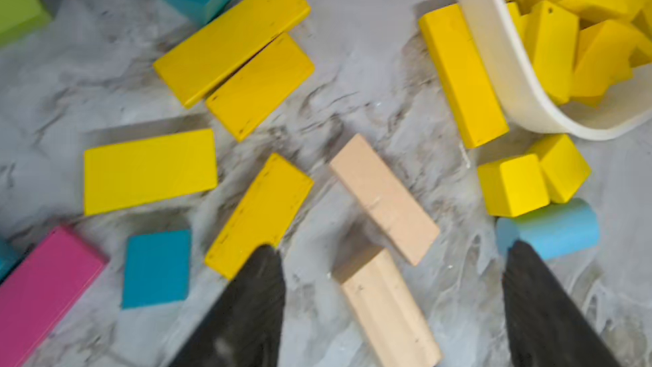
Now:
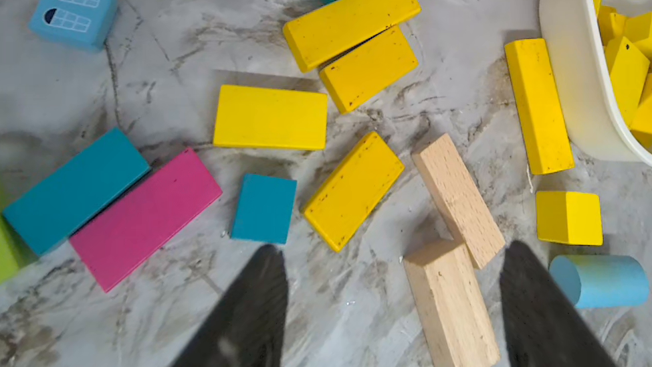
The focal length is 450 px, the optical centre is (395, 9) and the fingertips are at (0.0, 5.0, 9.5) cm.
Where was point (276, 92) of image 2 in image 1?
[151, 141]
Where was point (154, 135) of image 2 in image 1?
[23, 220]
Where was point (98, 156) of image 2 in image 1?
out of view
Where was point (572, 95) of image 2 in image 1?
[492, 60]
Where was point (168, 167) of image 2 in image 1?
[38, 251]
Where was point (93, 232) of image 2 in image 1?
out of view
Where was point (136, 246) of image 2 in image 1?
[16, 343]
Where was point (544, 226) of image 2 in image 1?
[484, 200]
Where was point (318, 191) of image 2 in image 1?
[219, 233]
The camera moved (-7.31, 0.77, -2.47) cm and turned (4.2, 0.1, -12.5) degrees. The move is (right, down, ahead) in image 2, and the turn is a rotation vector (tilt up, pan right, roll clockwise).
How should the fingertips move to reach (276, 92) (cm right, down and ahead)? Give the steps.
Same point in image 1: (151, 141)
Lens distortion: small
With the camera's turn undone = (151, 141) rotated by (-4.2, -0.1, 12.5) degrees = (118, 120)
Shift in x = 118 − 276 = -158 px
Pixels from centre = 118 − 395 = -277 px
Depth = (focal length × move right − pixels from centre × move ahead) ÷ shift = (450 × (-7.31) − (-277) × (-2.47)) ÷ (-158) = (-3289.5 − 684.19) ÷ (-158) = -3973.69 ÷ (-158) = 25.1 cm
Right of the camera ≈ -6.7 cm
Down from the camera ≈ 4.3 cm
From the fingertips = (right, down, depth) − fingertips = (-6.7, 4.3, 25.1) − (0.0, 5.0, 9.5) = (-6.7, -0.7, 15.6) cm
Between the fingers? no
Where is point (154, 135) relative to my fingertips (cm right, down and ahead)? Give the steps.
Same point in image 1: (23, 220)
Lens distortion: small
With the camera's turn undone = (23, 220) rotated by (-4.2, -0.1, 12.5) degrees = (-32, 172)
Shift in x = -32 − 154 = -186 px
Pixels from centre = -32 − 395 = -427 px
Depth = (focal length × move right − pixels from centre × move ahead) ÷ shift = (450 × (-7.31) − (-427) × (-2.47)) ÷ (-186) = (-3289.5 − 1054.69) ÷ (-186) = -4344.19 ÷ (-186) = 23.4 cm
Right of the camera ≈ -12.6 cm
Down from the camera ≈ 6.1 cm
From the fingertips = (right, down, depth) − fingertips = (-12.6, 6.1, 23.4) − (0.0, 5.0, 9.5) = (-12.6, 1.1, 13.9) cm
Between the fingers? no
